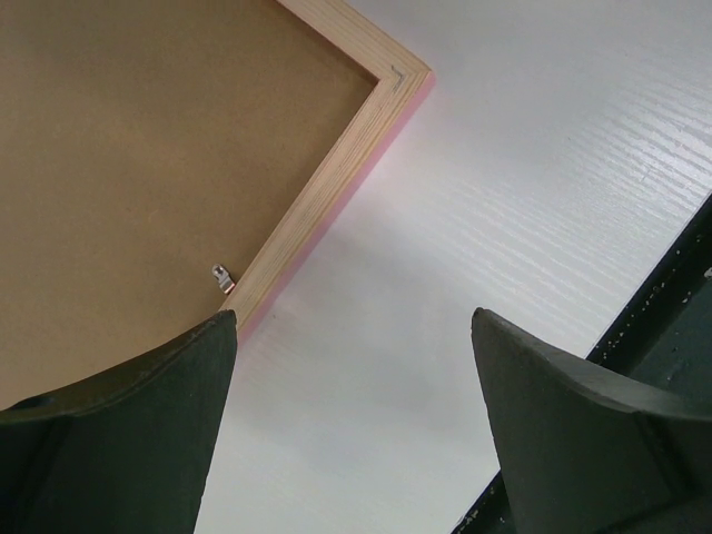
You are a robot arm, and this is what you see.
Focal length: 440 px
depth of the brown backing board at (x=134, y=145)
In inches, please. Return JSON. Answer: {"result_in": 8.9}
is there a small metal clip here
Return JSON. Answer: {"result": true}
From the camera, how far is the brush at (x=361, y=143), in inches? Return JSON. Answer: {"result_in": null}
